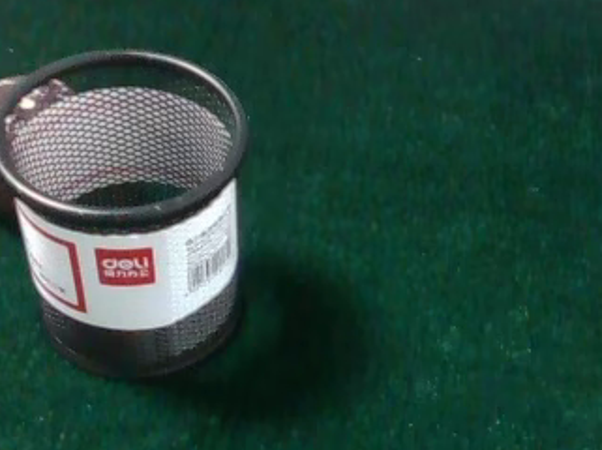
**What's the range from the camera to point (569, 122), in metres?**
Somewhere near 0.571 metres.

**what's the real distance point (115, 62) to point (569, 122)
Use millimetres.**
Approximately 242 millimetres.

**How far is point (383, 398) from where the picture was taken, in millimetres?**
The camera is 449 millimetres from point (383, 398).

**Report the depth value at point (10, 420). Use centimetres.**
The depth is 43.9 centimetres.

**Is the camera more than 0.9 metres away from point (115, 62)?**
no

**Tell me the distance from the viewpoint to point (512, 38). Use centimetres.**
Close to 61.7 centimetres.

